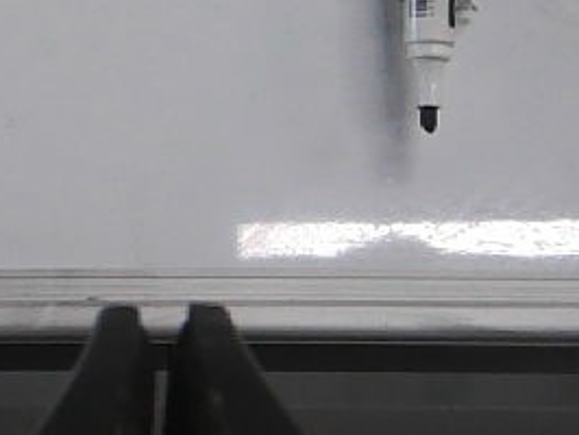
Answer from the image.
I want to know how far the point at (530, 72) is from the camera. In meters, please. Tell me briefly.
From where the picture was taken, the point at (530, 72) is about 0.346 meters away.
Is the point at (338, 118) less than 0.7 meters from the camera?
yes
Can you tell how far the point at (157, 127) is from the camera? In meters, please. Tell me briefly.
Looking through the camera, the point at (157, 127) is about 0.331 meters away.
How far away does the point at (264, 355) sit from the point where this was shot? In meters, please. Tell me briefly.
Looking through the camera, the point at (264, 355) is about 0.331 meters away.
